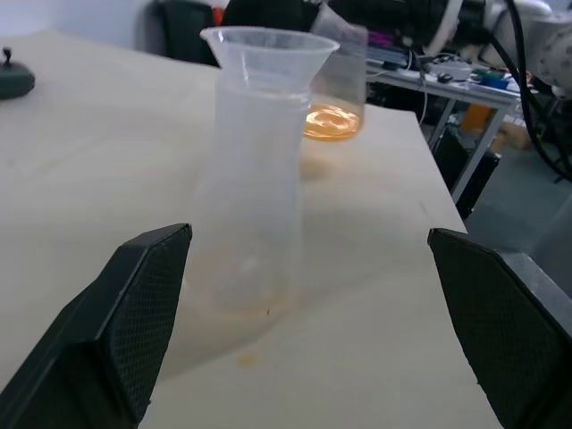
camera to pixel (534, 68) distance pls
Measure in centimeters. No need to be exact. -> 30 cm, roughly.
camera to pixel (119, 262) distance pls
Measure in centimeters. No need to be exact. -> 7 cm, roughly.
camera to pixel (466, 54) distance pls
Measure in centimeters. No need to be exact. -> 32 cm, roughly.
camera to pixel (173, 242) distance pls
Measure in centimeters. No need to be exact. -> 9 cm, roughly.
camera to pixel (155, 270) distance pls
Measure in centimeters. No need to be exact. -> 7 cm, roughly.
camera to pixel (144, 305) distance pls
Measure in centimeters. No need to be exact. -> 7 cm, roughly.
